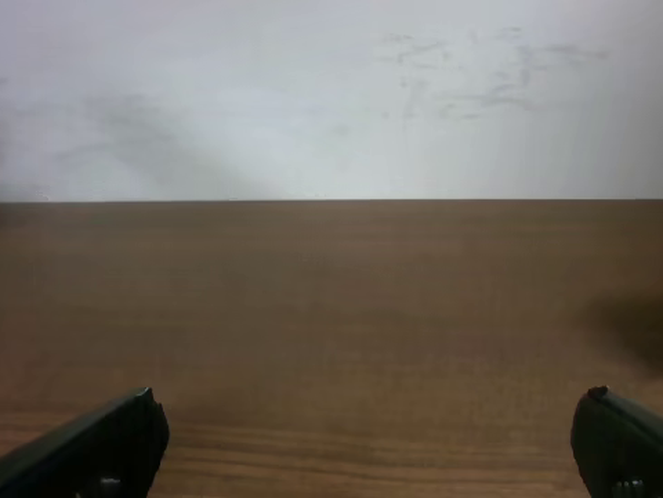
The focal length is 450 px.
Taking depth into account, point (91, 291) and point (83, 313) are 3.8 centimeters apart.
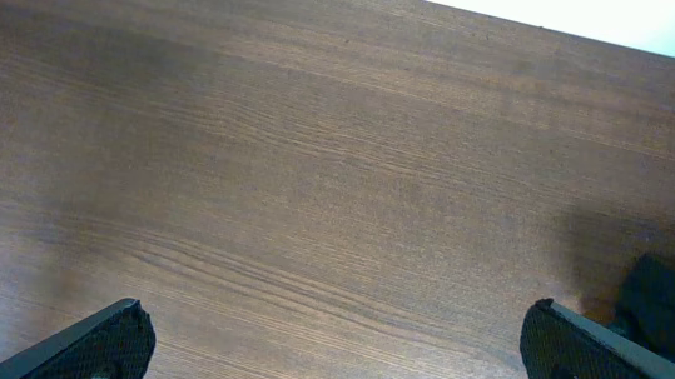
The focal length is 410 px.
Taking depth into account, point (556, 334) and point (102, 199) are 48.1 centimeters apart.
